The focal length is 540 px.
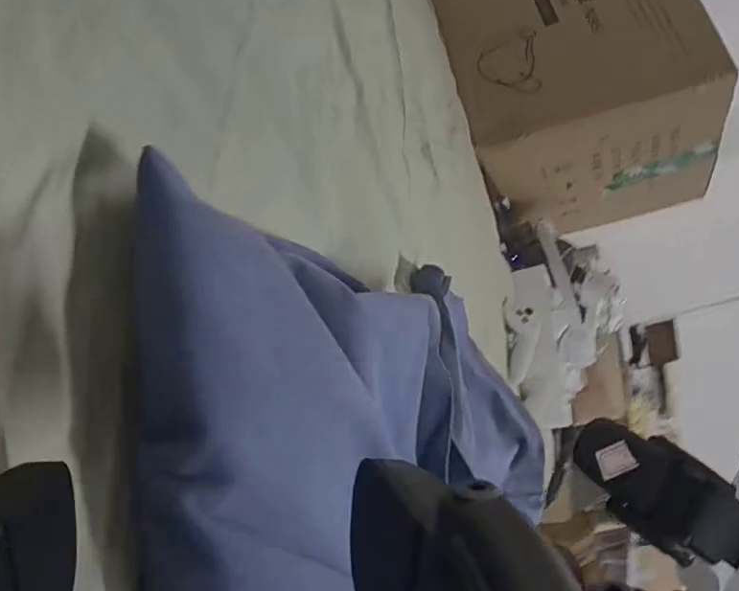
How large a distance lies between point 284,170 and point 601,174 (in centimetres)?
95.7

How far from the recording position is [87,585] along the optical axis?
0.388 ft

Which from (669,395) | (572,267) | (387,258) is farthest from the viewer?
(669,395)

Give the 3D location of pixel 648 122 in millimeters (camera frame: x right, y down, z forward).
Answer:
(507, -281, 872)

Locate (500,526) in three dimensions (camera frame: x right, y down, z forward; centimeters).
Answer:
(2.1, 3.5, 7.9)

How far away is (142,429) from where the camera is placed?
0.498 feet

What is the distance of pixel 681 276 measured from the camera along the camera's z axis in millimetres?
2762

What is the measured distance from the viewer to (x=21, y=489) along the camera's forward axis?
82 millimetres

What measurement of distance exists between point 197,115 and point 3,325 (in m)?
0.123

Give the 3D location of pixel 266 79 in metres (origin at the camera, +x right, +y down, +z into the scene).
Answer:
(-0.049, -0.110, 0.259)

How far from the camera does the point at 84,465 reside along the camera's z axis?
0.126 meters

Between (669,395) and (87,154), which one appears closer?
(87,154)

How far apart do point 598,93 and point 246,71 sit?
79.2 centimetres

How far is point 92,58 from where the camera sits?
0.492ft

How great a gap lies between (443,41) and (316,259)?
0.821 meters

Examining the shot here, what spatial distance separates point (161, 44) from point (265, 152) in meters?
0.074

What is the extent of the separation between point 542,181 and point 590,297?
1.432 ft

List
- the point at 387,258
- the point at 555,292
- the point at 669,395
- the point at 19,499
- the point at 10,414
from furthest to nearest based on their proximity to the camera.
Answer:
1. the point at 669,395
2. the point at 555,292
3. the point at 387,258
4. the point at 10,414
5. the point at 19,499

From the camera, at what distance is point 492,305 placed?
2.413ft

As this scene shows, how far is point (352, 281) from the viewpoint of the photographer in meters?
0.295

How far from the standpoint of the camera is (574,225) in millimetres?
1272

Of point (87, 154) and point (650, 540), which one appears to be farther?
point (650, 540)
